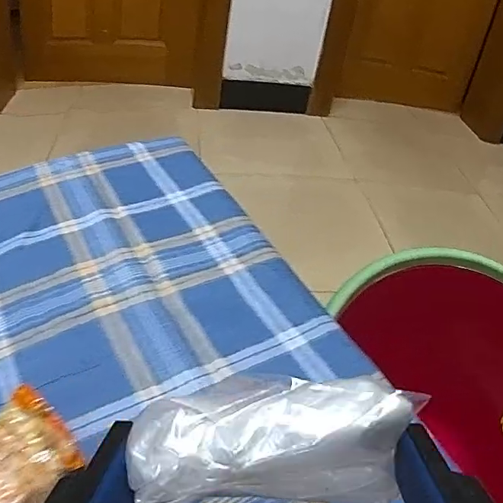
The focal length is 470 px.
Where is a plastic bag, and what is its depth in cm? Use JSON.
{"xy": [289, 439], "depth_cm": 10.8}
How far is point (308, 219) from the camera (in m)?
1.299
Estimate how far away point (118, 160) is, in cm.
37.2
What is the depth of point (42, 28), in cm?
153.9
